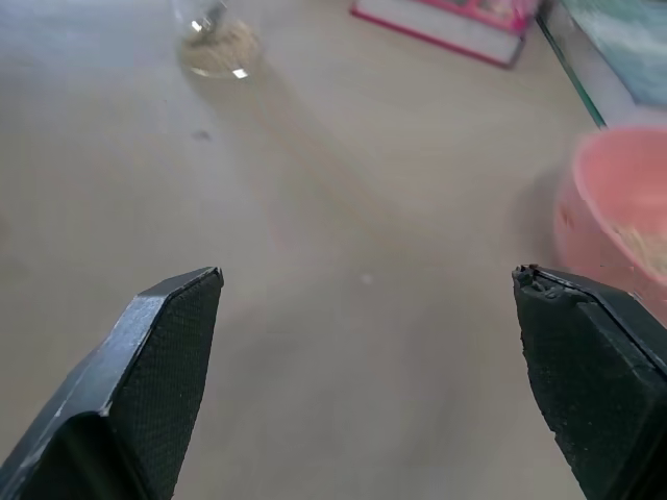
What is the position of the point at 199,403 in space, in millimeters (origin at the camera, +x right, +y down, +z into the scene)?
(-26, 32, 84)

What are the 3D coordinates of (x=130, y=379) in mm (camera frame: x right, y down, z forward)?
(-29, 19, 60)

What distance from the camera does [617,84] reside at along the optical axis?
0.298 meters

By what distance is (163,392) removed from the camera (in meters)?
0.068

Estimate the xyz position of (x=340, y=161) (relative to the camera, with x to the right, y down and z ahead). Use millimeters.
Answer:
(7, -51, 236)

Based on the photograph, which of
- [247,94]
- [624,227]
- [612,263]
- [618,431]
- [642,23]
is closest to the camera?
[618,431]

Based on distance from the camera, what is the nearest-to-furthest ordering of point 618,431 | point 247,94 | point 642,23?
point 618,431 → point 247,94 → point 642,23

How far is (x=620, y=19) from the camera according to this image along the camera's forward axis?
1.262 ft

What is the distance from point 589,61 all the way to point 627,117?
0.067m

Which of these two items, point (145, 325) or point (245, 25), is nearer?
point (145, 325)

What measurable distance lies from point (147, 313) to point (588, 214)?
0.571ft

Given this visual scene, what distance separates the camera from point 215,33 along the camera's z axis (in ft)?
1.017

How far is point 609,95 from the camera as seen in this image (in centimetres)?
29.9

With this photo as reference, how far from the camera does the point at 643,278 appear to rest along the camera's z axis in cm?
14.8

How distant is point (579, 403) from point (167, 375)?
7.2 cm

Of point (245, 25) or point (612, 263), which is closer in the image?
point (612, 263)

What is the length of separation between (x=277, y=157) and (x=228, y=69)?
0.336 feet

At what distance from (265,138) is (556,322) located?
0.199 meters

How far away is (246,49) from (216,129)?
0.329 ft

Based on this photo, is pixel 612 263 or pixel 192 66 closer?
pixel 612 263

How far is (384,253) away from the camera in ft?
0.636

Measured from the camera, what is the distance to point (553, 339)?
0.263ft

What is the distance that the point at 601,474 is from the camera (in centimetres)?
6.6
